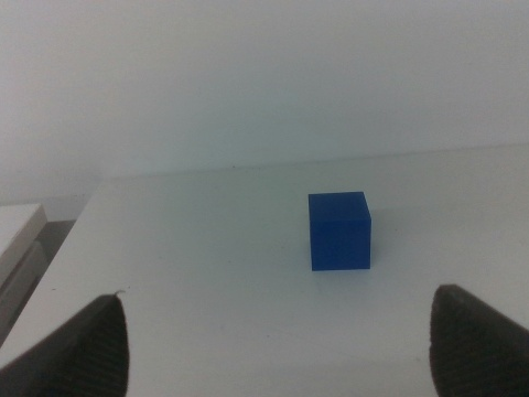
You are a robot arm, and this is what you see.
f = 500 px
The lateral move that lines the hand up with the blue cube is 5.8 centimetres right.
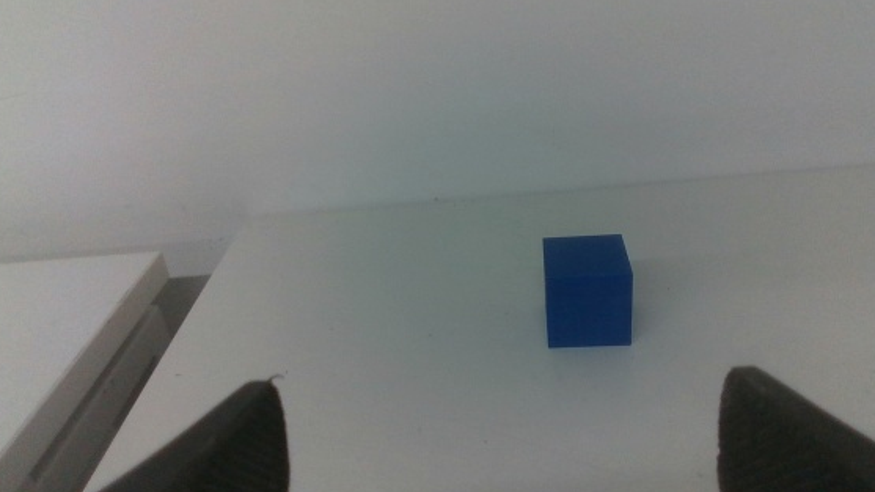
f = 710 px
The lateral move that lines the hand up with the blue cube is 5.9 centimetres right.
